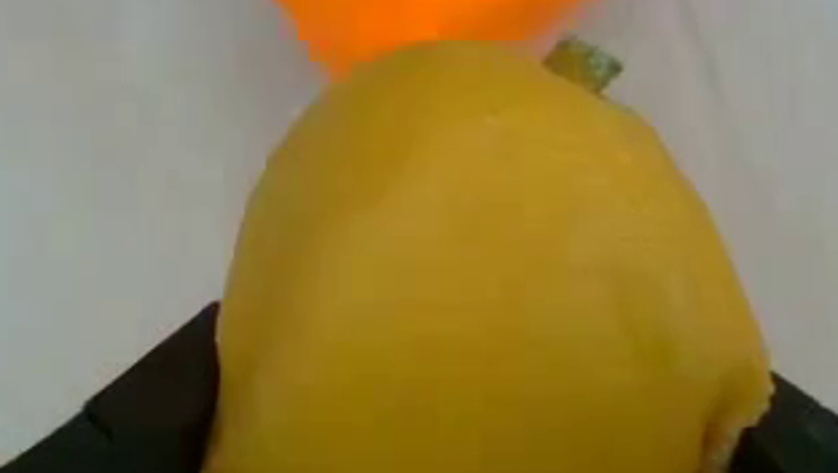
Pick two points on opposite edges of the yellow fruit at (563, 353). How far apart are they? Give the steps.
True size ≈ 5.0 cm
Edge pixels: (221, 353), (764, 353)
Apparent size = 764 − 221 = 543 px
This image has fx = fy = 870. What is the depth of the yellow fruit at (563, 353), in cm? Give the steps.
Distance from the camera = focal length × true size ÷ apparent size = 870 × 5.0 ÷ 543 = 8.0 cm
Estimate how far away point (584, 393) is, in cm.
7.4
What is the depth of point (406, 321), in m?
0.07
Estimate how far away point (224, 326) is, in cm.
8.9
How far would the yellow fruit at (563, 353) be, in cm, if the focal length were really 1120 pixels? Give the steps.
Distance from the camera = focal length × true size ÷ apparent size = 1120 × 5.0 ÷ 543 = 10.3 cm
